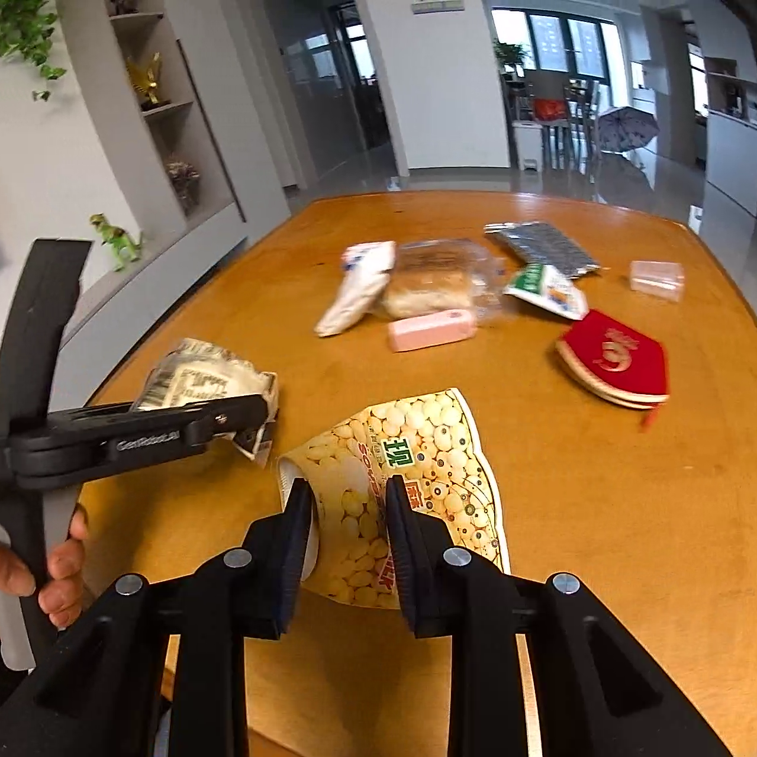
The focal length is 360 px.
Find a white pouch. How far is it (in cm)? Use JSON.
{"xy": [357, 286], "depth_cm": 28.8}
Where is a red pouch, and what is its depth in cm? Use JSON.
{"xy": [613, 362], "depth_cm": 20.2}
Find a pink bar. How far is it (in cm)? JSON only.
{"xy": [430, 328], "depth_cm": 27.6}
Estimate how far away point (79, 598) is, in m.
0.125
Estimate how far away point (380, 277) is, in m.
0.286
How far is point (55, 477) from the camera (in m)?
0.100
